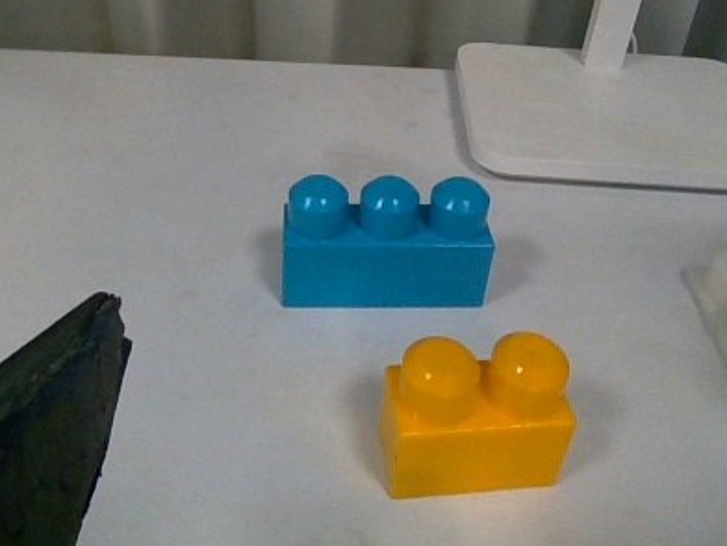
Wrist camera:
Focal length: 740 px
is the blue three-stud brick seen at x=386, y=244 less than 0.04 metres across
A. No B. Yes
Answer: A. No
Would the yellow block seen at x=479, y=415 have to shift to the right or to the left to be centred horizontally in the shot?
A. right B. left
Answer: B. left
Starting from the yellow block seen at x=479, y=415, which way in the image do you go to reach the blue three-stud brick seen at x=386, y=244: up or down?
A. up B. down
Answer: A. up
